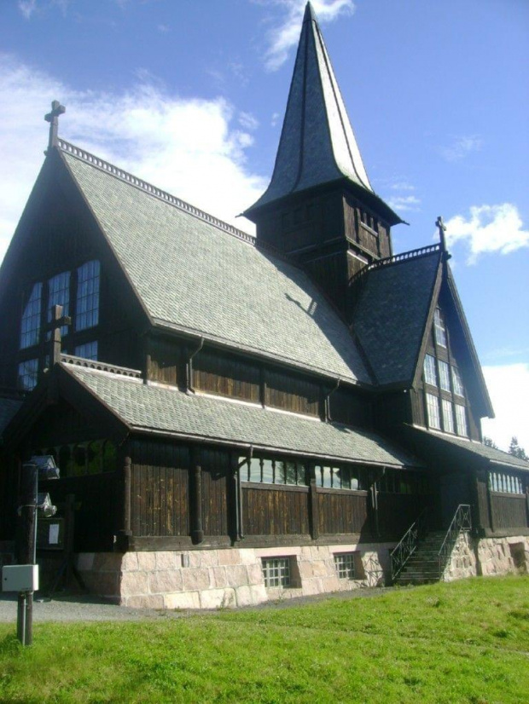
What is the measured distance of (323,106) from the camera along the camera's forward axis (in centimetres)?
3947

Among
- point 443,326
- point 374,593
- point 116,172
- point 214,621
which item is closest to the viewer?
point 214,621

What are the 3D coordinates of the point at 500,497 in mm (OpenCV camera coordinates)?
(9041, 5575, 29078)

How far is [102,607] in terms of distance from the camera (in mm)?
14344

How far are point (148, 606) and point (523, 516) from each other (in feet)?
67.2

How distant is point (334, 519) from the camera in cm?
2233

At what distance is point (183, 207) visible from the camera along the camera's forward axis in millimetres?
27438

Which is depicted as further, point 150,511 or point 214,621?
point 150,511

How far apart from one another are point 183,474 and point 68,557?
3081 mm

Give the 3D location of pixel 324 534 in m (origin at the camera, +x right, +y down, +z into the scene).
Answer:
(1.72, 5.25, 21.75)

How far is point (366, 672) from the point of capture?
995 centimetres

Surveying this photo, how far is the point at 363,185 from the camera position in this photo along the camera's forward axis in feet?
118

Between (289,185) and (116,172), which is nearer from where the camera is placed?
(116,172)

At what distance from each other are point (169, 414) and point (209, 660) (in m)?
8.55

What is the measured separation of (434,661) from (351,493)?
1271 cm

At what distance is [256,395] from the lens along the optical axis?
22.6 meters

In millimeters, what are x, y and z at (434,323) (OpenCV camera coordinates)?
(7214, -1211, 32156)

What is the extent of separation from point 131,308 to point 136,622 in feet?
31.3

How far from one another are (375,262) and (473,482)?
1240 centimetres

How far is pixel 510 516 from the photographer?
2969 cm

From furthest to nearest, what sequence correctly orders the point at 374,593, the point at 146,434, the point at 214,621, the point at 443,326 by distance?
the point at 443,326
the point at 374,593
the point at 146,434
the point at 214,621

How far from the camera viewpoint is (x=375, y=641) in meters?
11.6

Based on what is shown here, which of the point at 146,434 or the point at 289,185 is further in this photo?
the point at 289,185
